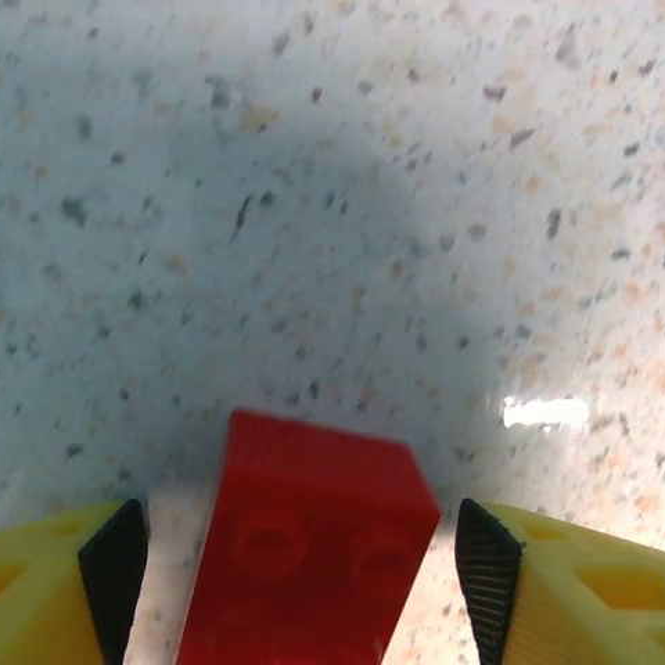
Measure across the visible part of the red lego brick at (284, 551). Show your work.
True span ≈ 3.0 cm
Endpoints: (207, 535), (413, 580)
Span in pixels = √((413 - 207)² + (580 - 535)²) = 211 px
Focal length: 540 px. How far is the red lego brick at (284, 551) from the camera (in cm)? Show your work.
Distance = focal length · true span / span in pixels = 540 · 3.0 / 211 = 7.7 cm
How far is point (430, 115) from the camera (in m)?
0.078
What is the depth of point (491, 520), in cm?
7.9
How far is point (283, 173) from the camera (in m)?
0.079
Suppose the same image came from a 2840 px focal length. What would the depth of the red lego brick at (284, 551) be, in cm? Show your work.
Distance = focal length · true span / span in pixels = 2840 · 3.0 / 211 = 40.4 cm
